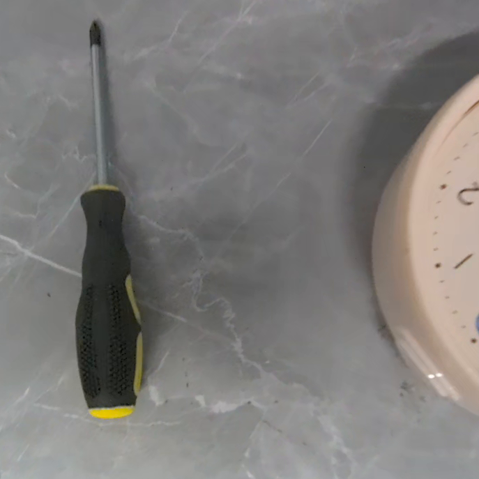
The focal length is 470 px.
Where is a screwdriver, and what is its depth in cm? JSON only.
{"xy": [108, 307], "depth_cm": 16.8}
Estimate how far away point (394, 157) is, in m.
0.185
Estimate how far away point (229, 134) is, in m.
0.194
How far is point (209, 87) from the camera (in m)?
0.197
